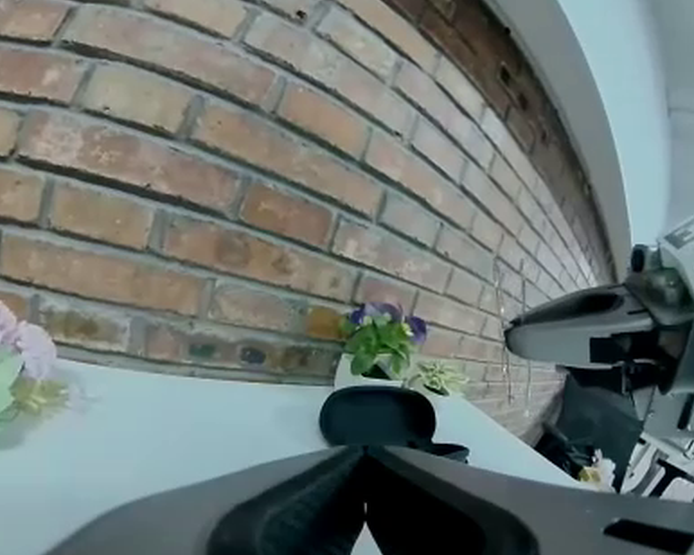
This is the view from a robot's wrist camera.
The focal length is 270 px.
Going straight from the case at (376, 417) to the point at (498, 295) covers 17.2 inches.
The case at (376, 417) appears at a camera distance of 11.5 inches.
In this image, the depth of the point at (378, 205) is roughly 14.2 inches.
